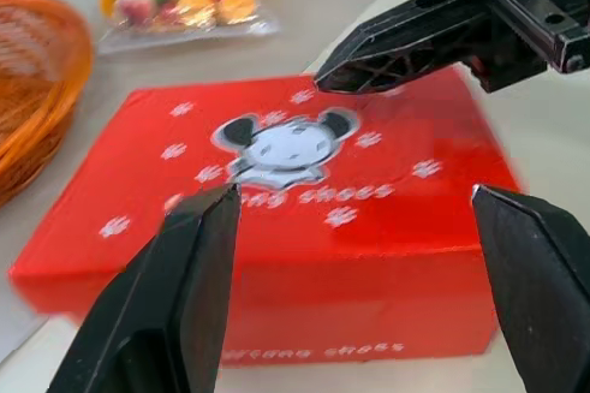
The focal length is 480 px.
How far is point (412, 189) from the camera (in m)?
0.185
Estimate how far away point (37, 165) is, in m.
0.359
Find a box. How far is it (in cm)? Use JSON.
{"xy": [359, 263], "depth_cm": 16.9}
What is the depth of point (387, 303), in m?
0.189
